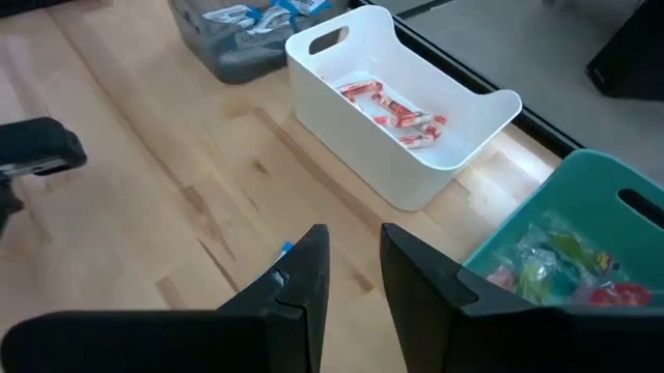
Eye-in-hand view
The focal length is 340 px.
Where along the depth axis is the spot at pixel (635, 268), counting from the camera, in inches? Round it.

The camera is 11 inches from the spot at pixel (635, 268).

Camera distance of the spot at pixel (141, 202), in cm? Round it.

Around 29 centimeters.

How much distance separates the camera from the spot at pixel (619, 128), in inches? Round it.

The camera is 70 inches from the spot at pixel (619, 128).

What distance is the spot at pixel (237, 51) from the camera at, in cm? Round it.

Roughly 38 centimeters from the viewpoint.

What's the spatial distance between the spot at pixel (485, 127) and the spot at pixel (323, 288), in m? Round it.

0.31 meters or so.

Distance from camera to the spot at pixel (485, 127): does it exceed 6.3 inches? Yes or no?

Yes.

